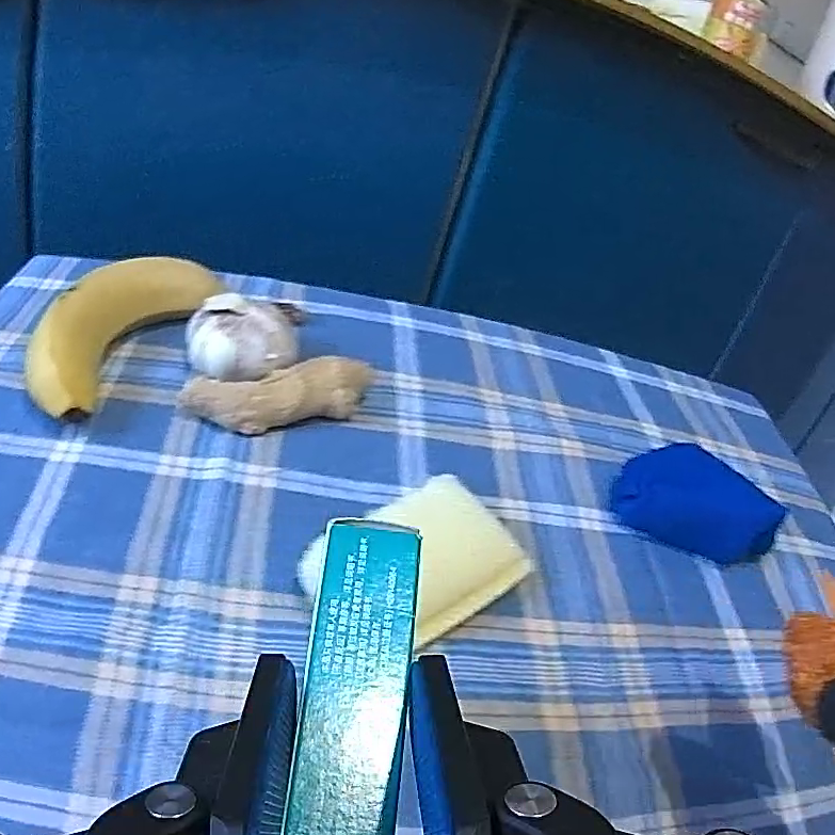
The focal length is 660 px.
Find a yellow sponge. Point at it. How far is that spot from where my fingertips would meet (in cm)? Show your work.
Where the fingertips would meet: at (355, 675), depth ~ 13.1 cm
Yellow sponge: at (469, 557), depth ~ 24.0 cm
Ahead = object depth - fingertip depth = 24.0 - 13.1 = 10.9 cm
Right of the fingertips ~ 4.2 cm
Down from the fingertips ~ -1.5 cm
Straight-line distance = sqrt(ahead**2 + right**2 + down**2) = sqrt(10.9**2 + 4.2**2 + (-1.5)**2) = 11.8 cm
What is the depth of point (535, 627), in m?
0.25
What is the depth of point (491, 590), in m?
0.24
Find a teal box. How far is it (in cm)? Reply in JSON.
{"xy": [339, 817], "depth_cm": 10.2}
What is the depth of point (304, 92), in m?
0.45
